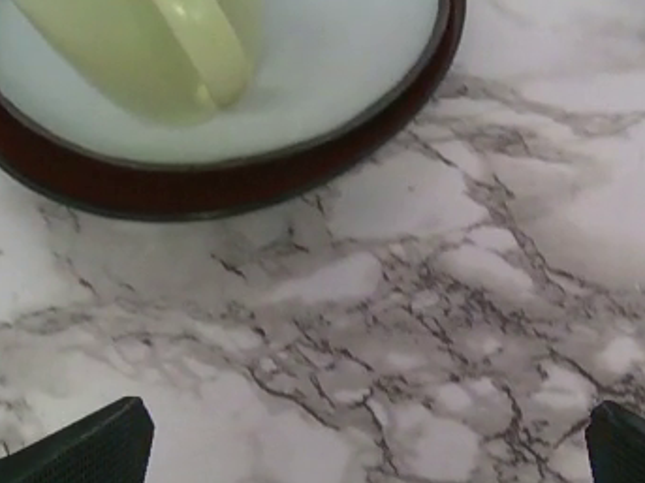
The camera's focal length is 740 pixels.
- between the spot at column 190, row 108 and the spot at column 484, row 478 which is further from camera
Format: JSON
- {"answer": "spot at column 190, row 108"}
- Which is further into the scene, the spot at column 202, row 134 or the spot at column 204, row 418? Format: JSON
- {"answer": "spot at column 202, row 134"}
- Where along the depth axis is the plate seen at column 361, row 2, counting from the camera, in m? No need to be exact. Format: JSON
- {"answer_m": 0.31}
